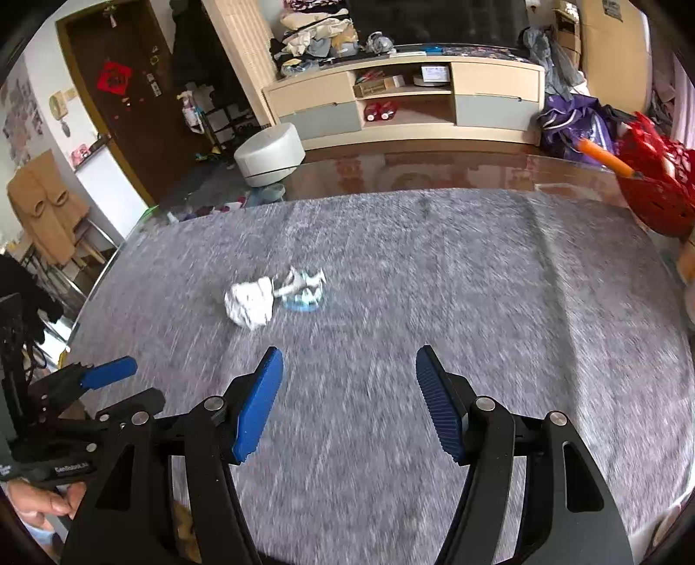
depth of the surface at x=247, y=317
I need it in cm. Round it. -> ~24 centimeters.
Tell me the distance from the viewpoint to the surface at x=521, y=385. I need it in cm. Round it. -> ~16 centimeters.
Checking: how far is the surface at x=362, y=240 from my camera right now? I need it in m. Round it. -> ~0.29 meters.
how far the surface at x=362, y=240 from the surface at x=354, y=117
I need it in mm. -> ~1242 millimeters.
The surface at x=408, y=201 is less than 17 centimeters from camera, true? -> Nope.
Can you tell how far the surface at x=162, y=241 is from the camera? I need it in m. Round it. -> ~0.43 meters.
